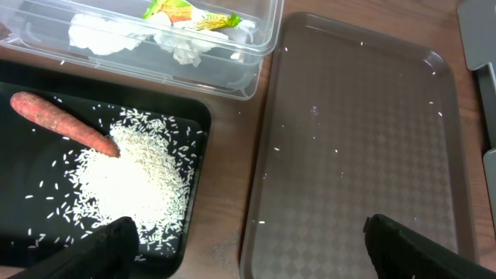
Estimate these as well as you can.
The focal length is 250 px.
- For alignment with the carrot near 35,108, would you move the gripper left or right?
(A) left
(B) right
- (A)
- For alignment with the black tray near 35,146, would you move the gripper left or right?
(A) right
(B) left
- (B)
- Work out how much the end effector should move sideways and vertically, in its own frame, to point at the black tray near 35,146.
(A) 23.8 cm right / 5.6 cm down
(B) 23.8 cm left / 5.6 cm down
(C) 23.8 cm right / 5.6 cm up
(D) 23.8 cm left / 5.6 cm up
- (B)
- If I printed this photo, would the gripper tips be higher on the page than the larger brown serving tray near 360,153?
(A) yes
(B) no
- (B)
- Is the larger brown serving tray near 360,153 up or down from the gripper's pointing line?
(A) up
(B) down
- (B)
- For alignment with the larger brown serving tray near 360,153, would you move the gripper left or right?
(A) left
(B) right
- (B)
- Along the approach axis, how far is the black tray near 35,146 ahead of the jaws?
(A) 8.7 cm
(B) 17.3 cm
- (B)
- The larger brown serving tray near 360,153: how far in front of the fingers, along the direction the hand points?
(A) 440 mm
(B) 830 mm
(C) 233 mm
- (C)
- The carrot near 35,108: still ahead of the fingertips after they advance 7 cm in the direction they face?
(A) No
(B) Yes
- (B)
